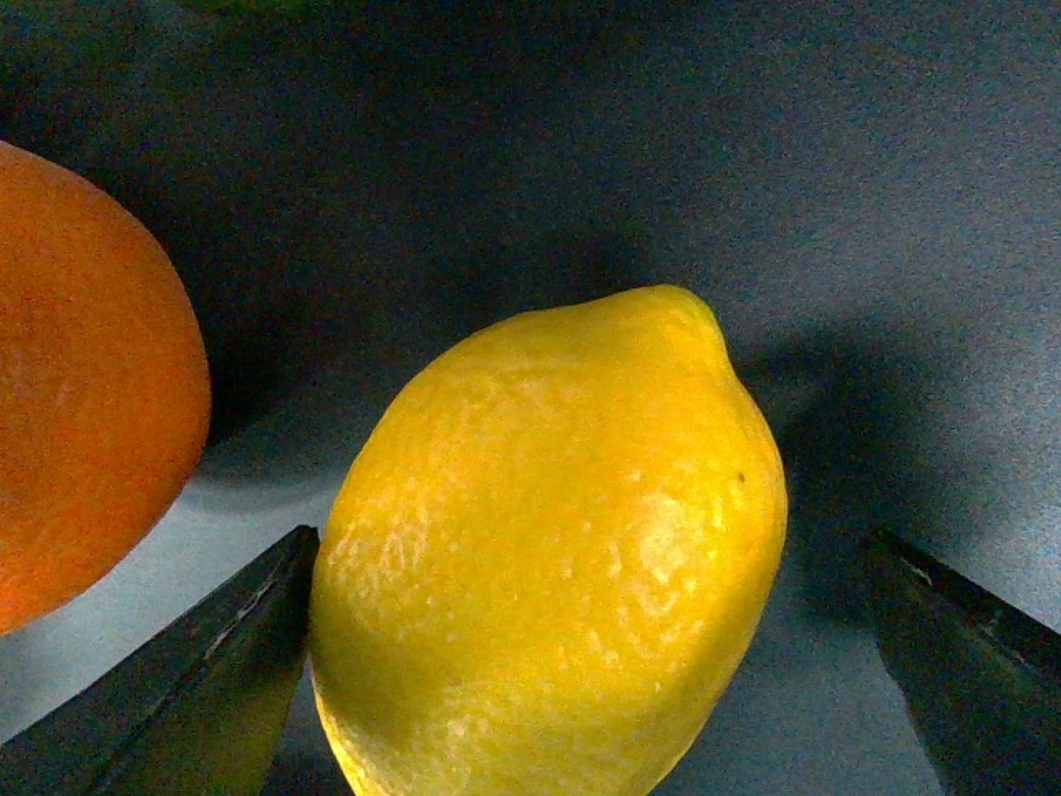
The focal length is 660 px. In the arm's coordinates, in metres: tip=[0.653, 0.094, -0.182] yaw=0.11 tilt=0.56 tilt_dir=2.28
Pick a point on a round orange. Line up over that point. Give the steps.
Round orange: pixel (83, 367)
Where the gripper would land: (582, 554)
Error right in the picture ≈ -0.075 m
Error up in the picture ≈ 0.026 m
Picture right, in the arm's axes = (cos(yaw), sin(yaw)) = (cos(0.11), sin(0.11)) = (0.994, 0.110)
Picture up, in the arm's axes = (-sin(yaw), cos(yaw)) = (-0.110, 0.994)
Move = error right × picture right + error up × picture up = -0.075 × (0.994, 0.110) + 0.026 × (-0.110, 0.994) = (-0.077, 0.018) m
Goal = tip + move = (0.653, 0.094) + (-0.077, 0.018) = (0.576, 0.112) m
Distance to move = √((-0.077)² + 0.018²) = 0.079 m
Lined up to begin with (within 0.02 m)? 0.079 ≥ 0.02, so no
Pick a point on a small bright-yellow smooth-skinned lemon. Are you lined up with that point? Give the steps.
Small bright-yellow smooth-skinned lemon: pixel (547, 566)
Where the gripper would land: (582, 554)
Error right in the picture ≈ 0.003 m
Error up in the picture ≈ 0.006 m
Picture right, in the arm's axes = (cos(yaw), sin(yaw)) = (cos(0.11), sin(0.11)) = (0.994, 0.110)
Picture up, in the arm's axes = (-sin(yaw), cos(yaw)) = (-0.110, 0.994)
Move = error right × picture right + error up × picture up = 0.003 × (0.994, 0.110) + 0.006 × (-0.110, 0.994) = (0.002, 0.006) m
Goal = tip + move = (0.653, 0.094) + (0.002, 0.006) = (0.655, 0.100) m
Distance to move = √(0.002² + 0.006²) = 0.006 m
Lined up (within 0.02 m)? 0.006 < 0.02, so yes
